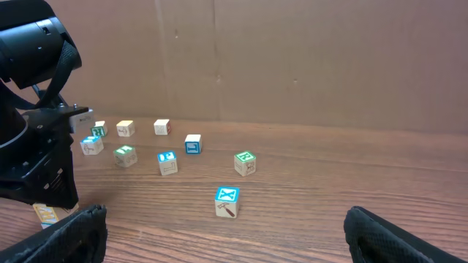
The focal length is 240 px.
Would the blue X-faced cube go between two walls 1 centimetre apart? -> no
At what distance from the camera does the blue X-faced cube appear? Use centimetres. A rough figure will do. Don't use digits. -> thirty-two centimetres
